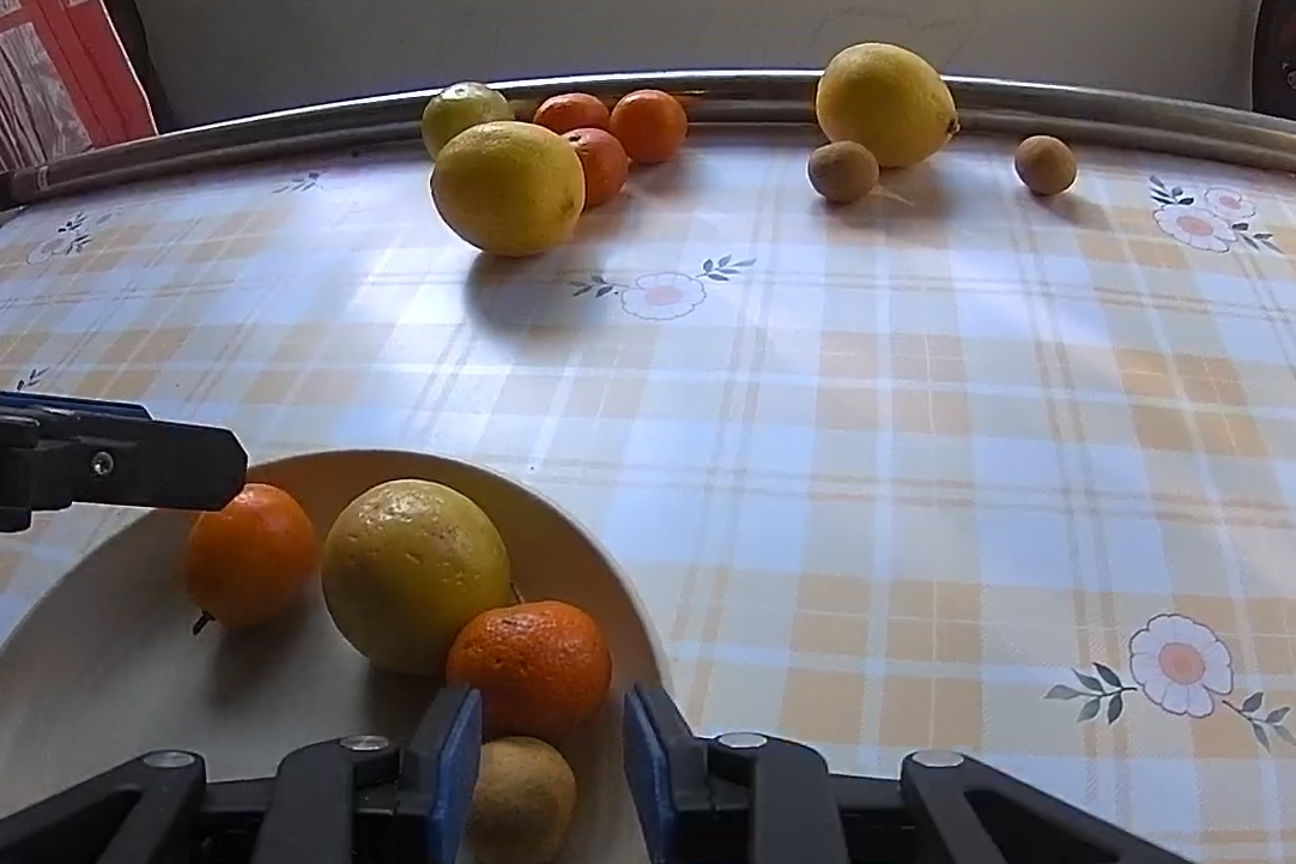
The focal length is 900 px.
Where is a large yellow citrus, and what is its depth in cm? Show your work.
Location: (417, 576)
Edges: (347, 640), (476, 505)
Apparent span = √((476 - 347)² + (640 - 505)²) = 187 px
Physical span ≈ 4.3 cm
Distance from the camera = focal length × physical span / apparent span = 900 × 4.3 / 187 = 20.7 cm
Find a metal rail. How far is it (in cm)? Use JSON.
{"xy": [193, 153], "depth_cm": 49.5}
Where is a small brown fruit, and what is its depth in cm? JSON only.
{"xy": [522, 803], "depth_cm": 15.9}
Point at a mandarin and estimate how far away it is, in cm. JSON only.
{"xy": [531, 669], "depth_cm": 17.7}
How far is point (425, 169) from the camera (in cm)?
42.8
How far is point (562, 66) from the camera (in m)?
1.318
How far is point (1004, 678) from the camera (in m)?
0.185
